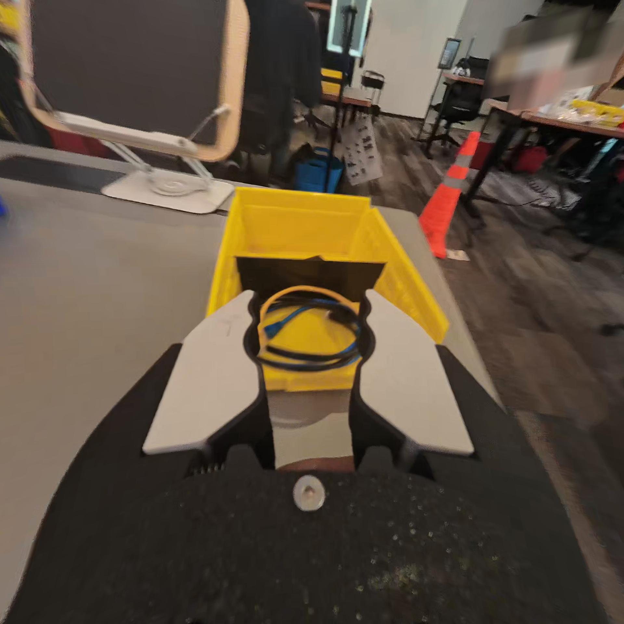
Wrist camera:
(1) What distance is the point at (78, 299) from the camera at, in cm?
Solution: 33.7 cm
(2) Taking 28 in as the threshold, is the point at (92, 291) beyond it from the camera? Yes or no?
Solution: No
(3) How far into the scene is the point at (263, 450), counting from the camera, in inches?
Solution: 9.4 in
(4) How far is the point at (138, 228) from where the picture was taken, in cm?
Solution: 46.2 cm
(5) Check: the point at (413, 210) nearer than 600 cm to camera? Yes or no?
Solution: Yes
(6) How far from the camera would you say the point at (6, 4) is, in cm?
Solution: 186.5 cm
